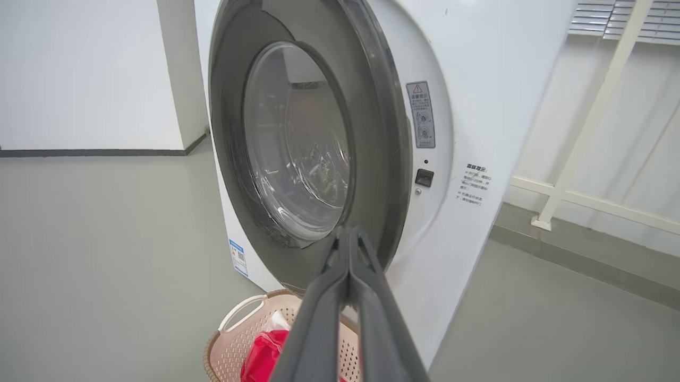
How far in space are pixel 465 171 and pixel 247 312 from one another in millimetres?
591

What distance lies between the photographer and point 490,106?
0.265 metres

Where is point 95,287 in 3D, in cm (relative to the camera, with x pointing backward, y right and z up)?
(-68.8, -66.6, -26.7)

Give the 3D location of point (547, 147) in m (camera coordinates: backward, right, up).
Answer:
(-0.926, 0.762, 0.156)

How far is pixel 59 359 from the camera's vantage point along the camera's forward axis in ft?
1.672

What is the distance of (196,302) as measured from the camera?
0.678 meters

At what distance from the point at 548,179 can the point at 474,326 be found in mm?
649

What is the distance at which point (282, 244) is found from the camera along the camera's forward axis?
0.514 metres

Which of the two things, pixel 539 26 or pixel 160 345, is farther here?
pixel 160 345

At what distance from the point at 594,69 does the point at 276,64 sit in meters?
1.004

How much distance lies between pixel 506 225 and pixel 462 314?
465 millimetres

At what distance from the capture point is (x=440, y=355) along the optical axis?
1.929ft

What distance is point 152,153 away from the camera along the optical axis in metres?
1.508

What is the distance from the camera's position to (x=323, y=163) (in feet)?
1.542

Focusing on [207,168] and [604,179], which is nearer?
[604,179]

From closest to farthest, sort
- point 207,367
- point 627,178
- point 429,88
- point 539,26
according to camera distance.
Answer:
point 539,26
point 429,88
point 207,367
point 627,178

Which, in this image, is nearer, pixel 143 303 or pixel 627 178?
pixel 143 303

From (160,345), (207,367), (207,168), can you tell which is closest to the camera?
(207,367)

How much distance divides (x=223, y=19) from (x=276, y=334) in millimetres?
511

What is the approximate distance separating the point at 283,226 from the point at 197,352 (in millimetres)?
346

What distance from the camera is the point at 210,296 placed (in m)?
0.695

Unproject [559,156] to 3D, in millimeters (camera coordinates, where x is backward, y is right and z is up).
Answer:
(-910, 795, 120)

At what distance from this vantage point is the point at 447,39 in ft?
0.876
